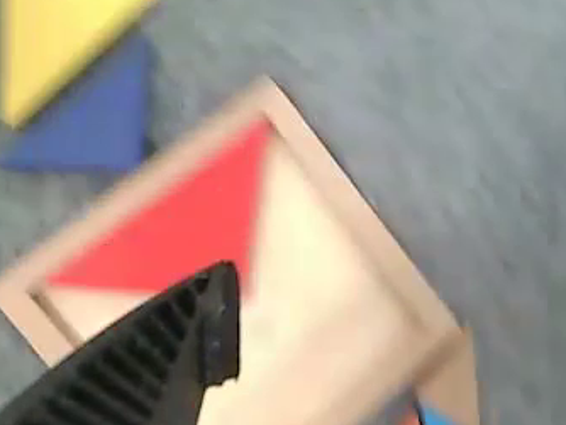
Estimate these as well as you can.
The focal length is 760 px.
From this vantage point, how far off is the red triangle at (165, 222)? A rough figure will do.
0.27 m
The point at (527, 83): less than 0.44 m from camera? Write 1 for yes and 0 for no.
1
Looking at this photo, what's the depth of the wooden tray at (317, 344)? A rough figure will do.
0.29 m
